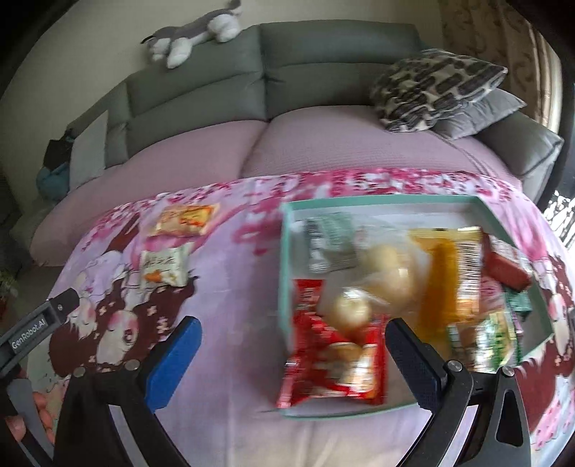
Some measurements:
<question>How far off is the spot at pixel (181, 251) from whoever took this picture in cm?</question>
<answer>26.9 cm</answer>
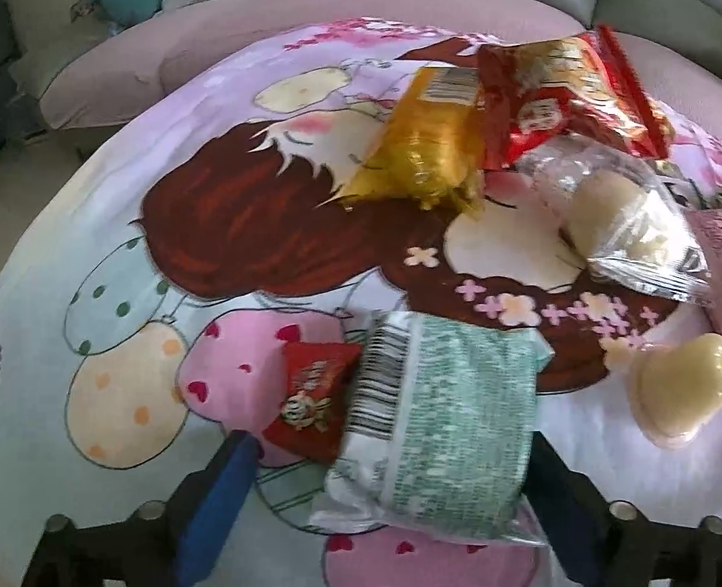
<question>How far off is the spot at pixel (636, 362) from whoever took this picture in cm?</question>
<answer>12.0 cm</answer>
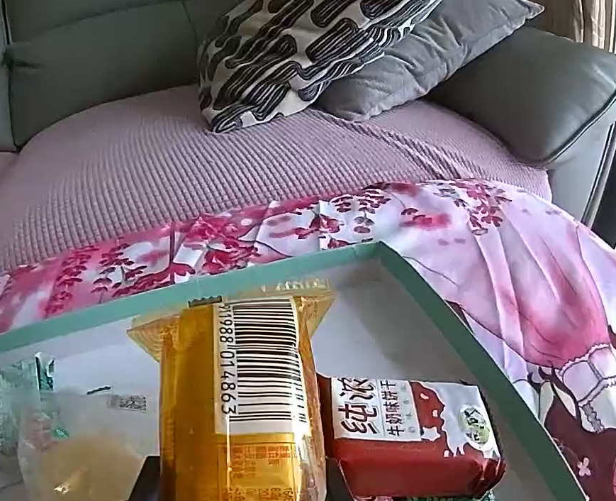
<question>How far off is the spot at pixel (270, 427) from whoever took this picture in cm?</question>
<answer>9.8 cm</answer>
